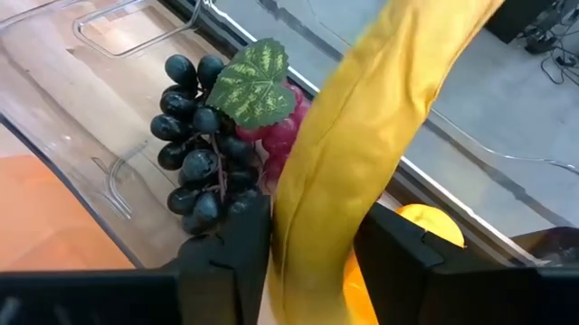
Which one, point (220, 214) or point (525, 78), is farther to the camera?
point (525, 78)

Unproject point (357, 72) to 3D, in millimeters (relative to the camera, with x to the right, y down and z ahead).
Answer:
(18, -23, 77)

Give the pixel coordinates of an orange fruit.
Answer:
[425,225]

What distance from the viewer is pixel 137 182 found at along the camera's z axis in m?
0.202

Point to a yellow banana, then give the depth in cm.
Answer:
(363,126), 7.6 cm

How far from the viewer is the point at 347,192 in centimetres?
8.2

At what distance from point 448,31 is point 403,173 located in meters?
0.172

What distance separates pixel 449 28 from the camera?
0.074 meters

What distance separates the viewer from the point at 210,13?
274mm

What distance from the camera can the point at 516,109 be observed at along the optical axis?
1.728 m

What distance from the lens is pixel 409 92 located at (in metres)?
0.076

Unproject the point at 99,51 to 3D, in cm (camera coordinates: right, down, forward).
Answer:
(-16.1, -9.2, 24.8)

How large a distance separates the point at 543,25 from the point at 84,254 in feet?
9.194

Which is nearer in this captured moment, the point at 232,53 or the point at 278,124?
the point at 278,124

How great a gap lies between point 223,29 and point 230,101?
0.449ft

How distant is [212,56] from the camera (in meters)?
0.190

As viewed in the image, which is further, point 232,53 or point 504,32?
point 504,32

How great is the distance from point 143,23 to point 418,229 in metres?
0.299

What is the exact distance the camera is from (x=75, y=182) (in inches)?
7.64
